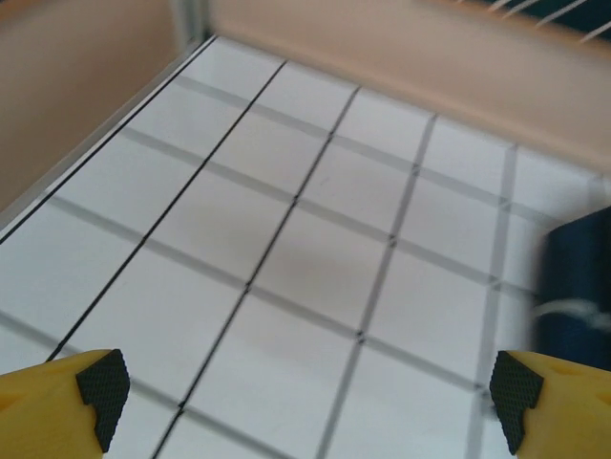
From the fingertips, the distance to the backpack located at <578, 287> comes to 0.30 m.
